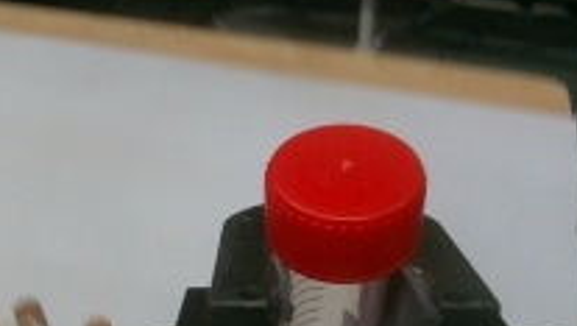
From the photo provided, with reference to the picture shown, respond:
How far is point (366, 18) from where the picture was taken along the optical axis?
182.6cm

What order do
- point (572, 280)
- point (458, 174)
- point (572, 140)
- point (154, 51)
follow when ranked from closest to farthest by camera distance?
point (572, 280), point (458, 174), point (572, 140), point (154, 51)

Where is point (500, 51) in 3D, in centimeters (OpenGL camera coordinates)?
(64.8, 33.7, -192.4)

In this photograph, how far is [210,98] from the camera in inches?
18.82

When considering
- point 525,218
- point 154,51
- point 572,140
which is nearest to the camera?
point 525,218

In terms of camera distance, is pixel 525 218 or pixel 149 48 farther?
pixel 149 48

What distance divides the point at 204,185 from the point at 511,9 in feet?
6.618

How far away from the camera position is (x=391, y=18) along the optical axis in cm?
211.9

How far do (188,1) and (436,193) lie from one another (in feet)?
5.738

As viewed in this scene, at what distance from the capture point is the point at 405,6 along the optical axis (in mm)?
2199

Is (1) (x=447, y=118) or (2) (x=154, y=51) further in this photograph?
(2) (x=154, y=51)

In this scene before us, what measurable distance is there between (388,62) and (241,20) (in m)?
1.647

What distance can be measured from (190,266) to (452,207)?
161 millimetres

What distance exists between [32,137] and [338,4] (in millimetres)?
1931

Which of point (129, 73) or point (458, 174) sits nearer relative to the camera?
point (458, 174)

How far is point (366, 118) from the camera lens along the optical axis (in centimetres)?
45.3

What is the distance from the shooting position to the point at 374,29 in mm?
1873

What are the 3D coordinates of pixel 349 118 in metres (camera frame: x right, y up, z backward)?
(0.045, 0.032, -0.454)

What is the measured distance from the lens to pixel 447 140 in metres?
0.427

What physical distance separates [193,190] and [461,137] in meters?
0.190

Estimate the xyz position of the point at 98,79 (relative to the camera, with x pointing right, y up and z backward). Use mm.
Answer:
(-157, 68, -505)

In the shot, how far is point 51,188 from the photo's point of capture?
0.388m

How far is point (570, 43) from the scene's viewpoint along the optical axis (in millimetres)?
1961
